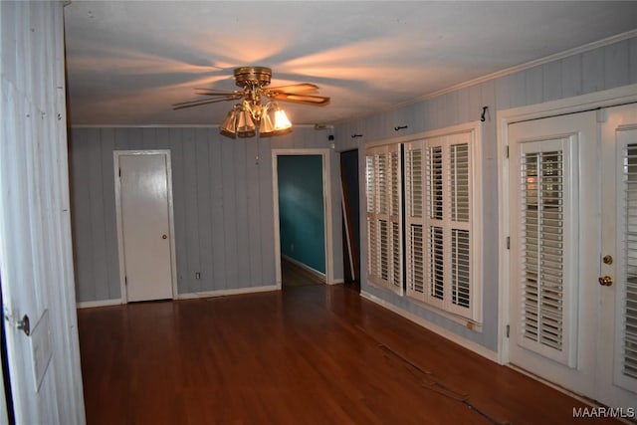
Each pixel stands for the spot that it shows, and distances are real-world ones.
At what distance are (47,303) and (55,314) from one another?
14 cm

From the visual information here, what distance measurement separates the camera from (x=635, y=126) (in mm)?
2770

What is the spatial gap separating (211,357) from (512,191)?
2.92 meters

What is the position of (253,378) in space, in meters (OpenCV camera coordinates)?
(-0.52, 1.32, 3.77)

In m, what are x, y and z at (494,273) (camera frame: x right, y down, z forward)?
(1.45, 0.50, 3.92)

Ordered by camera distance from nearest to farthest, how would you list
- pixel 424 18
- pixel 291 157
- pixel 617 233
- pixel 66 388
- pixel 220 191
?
pixel 66 388 < pixel 424 18 < pixel 617 233 < pixel 220 191 < pixel 291 157

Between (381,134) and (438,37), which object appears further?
(381,134)

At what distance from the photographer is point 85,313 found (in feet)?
19.4

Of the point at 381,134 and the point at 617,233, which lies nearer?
the point at 617,233

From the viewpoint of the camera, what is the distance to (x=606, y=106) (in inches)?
116

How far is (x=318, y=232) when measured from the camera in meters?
7.89

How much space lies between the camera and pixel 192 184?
255 inches

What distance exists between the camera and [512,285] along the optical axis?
3742mm

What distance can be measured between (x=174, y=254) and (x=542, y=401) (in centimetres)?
479

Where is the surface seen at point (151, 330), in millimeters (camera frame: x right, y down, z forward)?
(-1806, 1283, 5148)

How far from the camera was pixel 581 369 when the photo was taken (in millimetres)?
3207

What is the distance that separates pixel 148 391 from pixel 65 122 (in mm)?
2423

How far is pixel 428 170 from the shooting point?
457cm

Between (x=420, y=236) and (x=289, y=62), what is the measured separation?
2380 mm

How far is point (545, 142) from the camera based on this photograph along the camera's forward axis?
3355mm

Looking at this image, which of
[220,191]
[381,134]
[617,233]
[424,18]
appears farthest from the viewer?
[220,191]

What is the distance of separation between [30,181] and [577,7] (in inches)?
98.0

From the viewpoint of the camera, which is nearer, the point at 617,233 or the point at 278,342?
the point at 617,233
